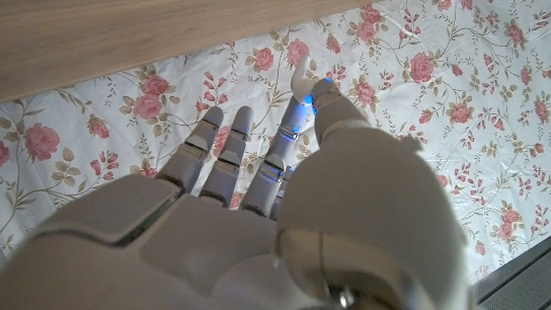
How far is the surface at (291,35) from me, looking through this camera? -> 576 mm
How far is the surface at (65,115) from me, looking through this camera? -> 452 mm
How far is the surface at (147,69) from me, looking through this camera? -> 501 mm
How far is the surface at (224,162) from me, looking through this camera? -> 153 mm
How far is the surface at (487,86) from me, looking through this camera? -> 725 mm
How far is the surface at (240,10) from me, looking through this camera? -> 423 mm
